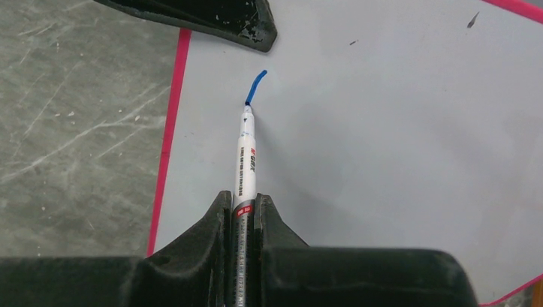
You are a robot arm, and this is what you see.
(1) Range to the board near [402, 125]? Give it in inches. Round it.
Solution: 9 in
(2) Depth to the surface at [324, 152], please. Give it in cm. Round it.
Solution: 23 cm
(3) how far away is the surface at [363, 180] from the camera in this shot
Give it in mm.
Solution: 249 mm
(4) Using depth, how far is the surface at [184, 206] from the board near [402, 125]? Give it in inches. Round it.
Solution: 7 in
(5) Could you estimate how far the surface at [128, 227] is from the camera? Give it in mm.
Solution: 331 mm
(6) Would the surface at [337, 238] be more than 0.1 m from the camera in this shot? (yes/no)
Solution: yes
